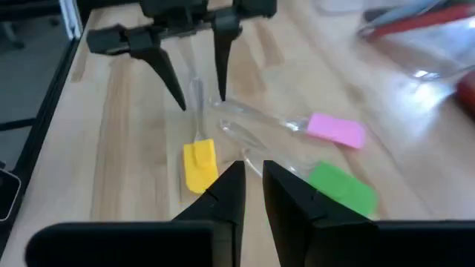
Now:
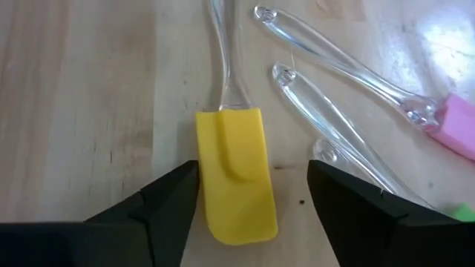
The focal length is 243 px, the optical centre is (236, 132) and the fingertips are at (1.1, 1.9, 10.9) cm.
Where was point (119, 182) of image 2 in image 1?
[155, 177]
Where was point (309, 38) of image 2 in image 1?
[238, 106]
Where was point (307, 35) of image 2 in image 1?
[237, 105]
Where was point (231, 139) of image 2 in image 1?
[199, 151]
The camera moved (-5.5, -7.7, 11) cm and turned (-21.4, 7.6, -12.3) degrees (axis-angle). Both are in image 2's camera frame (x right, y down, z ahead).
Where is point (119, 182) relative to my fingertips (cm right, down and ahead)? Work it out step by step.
Match in image 1: (155, 177)
Lens distortion: small
With the camera's turn undone = (155, 177) rotated by (21.4, -7.6, 12.3) degrees = (117, 62)
Shift in y = 62 - 182 = -120 px
Pixels from centre = 62 - 132 = -70 px
Depth = (focal length * move down - pixels from centre * move ahead) / shift = (243 * (-7.7) - (-70) * 11) / (-120) = (-1871.1 - (-770)) / (-120) = -1101.1 / (-120) = 9.2 cm
Right of the camera = (x - centre x) * depth / focal length = (119 - 236) * 9.2 / 243 = -4.4 cm
Down from the camera = (y - centre y) * depth / focal length = (182 - 132) * 9.2 / 243 = 1.9 cm
From the fingertips = (right, down, depth) - fingertips = (-4.4, 1.9, 9.2) - (1.1, 1.9, 10.9) = (-5.5, 0.0, -1.7) cm
If I closed now, would that point be between the fingertips? no
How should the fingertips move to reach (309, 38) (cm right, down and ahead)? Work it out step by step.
Match in image 1: (238, 106)
Lens distortion: small
With the camera's turn undone = (238, 106) rotated by (21.4, -7.6, 12.3) degrees = (221, 3)
Shift in x = 221 - 309 = -88 px
Pixels from centre = 221 - 236 = -15 px
Depth = (focal length * move right - pixels from centre * move ahead) / shift = (243 * (-5.5) - (-15) * 11) / (-88) = (-1336.5 - (-165)) / (-88) = -1171.5 / (-88) = 13.3 cm
Right of the camera = (x - centre x) * depth / focal length = (309 - 236) * 13.3 / 243 = 4.0 cm
Down from the camera = (y - centre y) * depth / focal length = (38 - 132) * 13.3 / 243 = -5.1 cm
From the fingertips = (right, down, depth) - fingertips = (4.0, -5.1, 13.3) - (1.1, 1.9, 10.9) = (2.9, -7.0, 2.4) cm
If I closed now, would that point be between the fingertips? no
